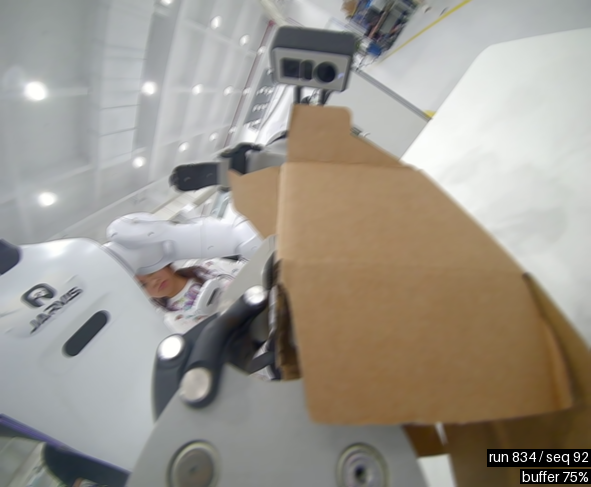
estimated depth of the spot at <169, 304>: 0.84 m.
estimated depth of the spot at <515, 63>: 0.30 m.
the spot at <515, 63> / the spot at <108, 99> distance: 4.88 m.
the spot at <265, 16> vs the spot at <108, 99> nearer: The spot at <108, 99>.
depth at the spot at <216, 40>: 4.38 m.
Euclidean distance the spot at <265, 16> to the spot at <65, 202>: 5.92 m.
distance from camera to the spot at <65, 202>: 3.39 m.
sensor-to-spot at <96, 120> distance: 3.35 m.
